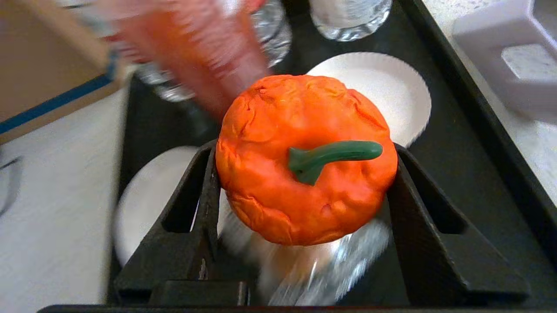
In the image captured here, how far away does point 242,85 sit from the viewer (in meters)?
0.19

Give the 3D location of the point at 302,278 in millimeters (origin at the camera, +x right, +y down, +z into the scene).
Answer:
(14, 72, 165)

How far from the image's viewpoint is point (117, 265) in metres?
0.23

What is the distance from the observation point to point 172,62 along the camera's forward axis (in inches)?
6.05

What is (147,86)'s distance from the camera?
1.031 ft

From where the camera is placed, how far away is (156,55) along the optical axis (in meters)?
0.15

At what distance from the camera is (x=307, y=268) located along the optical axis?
0.17 m

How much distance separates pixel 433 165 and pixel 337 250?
89mm

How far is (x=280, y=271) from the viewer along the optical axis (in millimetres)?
171

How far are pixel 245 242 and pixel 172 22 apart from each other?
14.4 cm

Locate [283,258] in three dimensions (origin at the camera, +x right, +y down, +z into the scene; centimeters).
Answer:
(0.3, 6.1, 17.0)

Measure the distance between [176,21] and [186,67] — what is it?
0.091ft

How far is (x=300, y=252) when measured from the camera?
0.17 m
